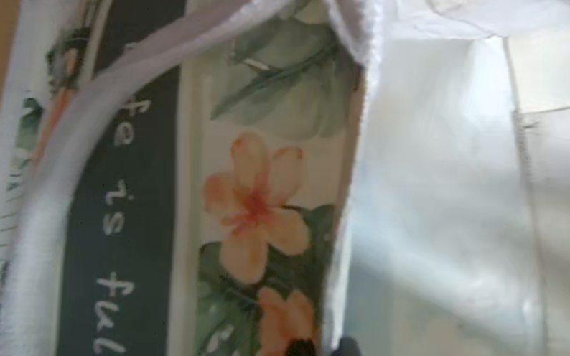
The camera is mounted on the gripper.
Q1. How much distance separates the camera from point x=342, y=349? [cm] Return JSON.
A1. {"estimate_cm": 9.4}

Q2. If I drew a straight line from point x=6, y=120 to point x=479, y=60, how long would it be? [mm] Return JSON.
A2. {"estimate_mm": 263}

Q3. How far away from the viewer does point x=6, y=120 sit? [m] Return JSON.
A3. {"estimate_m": 0.290}

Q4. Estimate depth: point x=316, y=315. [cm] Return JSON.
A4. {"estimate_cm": 9.5}

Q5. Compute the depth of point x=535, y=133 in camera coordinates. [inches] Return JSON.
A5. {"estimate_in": 8.1}

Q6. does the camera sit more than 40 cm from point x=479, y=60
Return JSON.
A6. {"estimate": false}

